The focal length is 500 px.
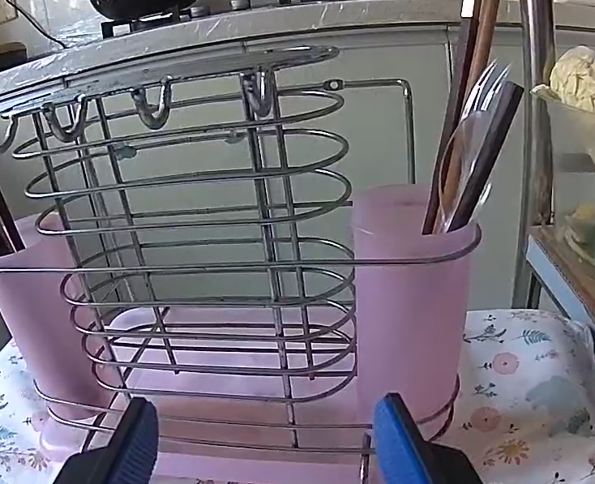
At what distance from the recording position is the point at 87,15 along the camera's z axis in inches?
54.64

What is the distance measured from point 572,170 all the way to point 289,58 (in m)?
0.377

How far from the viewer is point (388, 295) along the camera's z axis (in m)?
0.208

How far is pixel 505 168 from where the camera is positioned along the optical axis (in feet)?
3.188

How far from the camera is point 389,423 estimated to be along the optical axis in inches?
4.15

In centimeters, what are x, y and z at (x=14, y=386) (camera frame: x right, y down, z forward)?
(-24.5, 12.2, 37.1)

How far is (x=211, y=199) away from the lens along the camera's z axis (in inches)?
40.81

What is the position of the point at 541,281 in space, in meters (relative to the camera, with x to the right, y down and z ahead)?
(0.267, 0.039, 0.500)

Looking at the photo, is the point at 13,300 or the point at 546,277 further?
the point at 546,277

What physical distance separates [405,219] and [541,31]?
374 millimetres

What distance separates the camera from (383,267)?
20.2 cm

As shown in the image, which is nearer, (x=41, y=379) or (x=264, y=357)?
(x=41, y=379)

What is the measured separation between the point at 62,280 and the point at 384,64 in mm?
803

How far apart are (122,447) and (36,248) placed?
18.8cm

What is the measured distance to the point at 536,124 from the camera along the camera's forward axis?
486 millimetres

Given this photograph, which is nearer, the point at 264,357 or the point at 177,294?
the point at 264,357

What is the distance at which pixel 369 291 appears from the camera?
0.213 metres

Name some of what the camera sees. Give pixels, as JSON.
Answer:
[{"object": "wire utensil rack", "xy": [193, 250]}]
